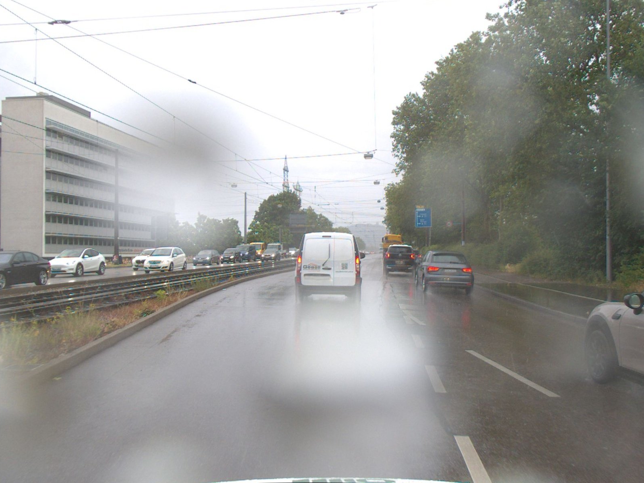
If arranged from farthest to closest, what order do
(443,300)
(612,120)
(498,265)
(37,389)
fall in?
(498,265) > (612,120) > (443,300) > (37,389)

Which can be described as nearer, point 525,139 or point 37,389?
point 37,389

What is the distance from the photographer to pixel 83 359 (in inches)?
312

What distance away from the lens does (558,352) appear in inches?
386

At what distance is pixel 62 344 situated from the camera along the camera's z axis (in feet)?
34.2

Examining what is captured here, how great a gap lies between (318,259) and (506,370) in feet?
27.4

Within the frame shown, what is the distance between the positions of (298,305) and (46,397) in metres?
9.67

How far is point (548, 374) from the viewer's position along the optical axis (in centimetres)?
815

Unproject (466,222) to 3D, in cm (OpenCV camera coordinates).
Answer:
(1585, -199, 7154)

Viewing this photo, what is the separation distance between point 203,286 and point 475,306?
29.0 ft

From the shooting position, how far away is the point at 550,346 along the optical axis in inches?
402

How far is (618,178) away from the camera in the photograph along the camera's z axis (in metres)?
22.8

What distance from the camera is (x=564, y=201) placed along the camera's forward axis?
26.1m

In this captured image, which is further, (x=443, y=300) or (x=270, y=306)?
(x=443, y=300)

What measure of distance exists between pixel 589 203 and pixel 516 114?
5.39 m

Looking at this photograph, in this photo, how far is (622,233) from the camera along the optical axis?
23.7 m

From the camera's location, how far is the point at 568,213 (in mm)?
26741

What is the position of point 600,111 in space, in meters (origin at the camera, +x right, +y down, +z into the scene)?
(9.12, -4.07, 21.46)

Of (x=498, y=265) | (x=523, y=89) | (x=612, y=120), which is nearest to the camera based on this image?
(x=612, y=120)

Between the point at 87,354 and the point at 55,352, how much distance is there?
2.10m

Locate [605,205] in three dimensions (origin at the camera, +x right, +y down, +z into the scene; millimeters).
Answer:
(10788, -1302, 24954)

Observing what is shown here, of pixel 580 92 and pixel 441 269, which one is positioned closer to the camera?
pixel 441 269

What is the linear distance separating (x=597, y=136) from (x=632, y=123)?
2.63 m
